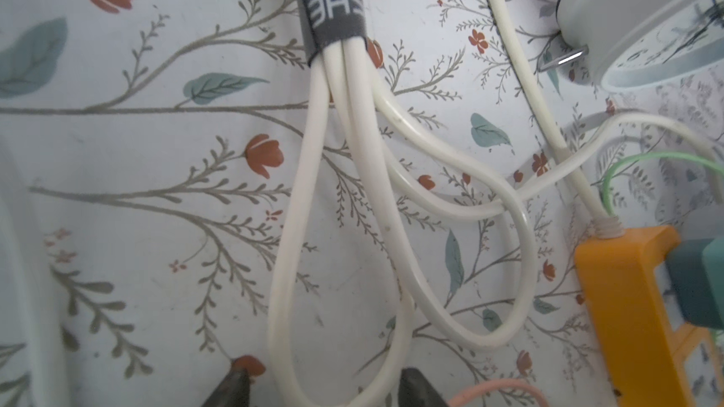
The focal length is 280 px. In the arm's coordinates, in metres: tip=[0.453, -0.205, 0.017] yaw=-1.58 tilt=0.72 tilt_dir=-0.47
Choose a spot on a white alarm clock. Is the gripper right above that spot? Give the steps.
White alarm clock: at (650, 26)
Spot straight below the gripper: (325, 377)
Error right in the picture ≈ 0.159 m
Error up in the picture ≈ 0.147 m
Picture right, in the arm's axes = (cos(yaw), sin(yaw)) = (cos(-1.58), sin(-1.58)) = (-0.009, -1.000)
Picture up, in the arm's axes = (-sin(yaw), cos(yaw)) = (1.000, -0.009)
Move = error right × picture right + error up × picture up = 0.159 × (-0.009, -1.000) + 0.147 × (1.000, -0.009) = (0.146, -0.160) m
Goal = tip + move = (0.453, -0.205) + (0.146, -0.160) = (0.599, -0.365) m
Length of the move = √(0.146² + (-0.160)²) = 0.217 m
Lined up (within 0.02 m)? 0.217 ≥ 0.02, so no
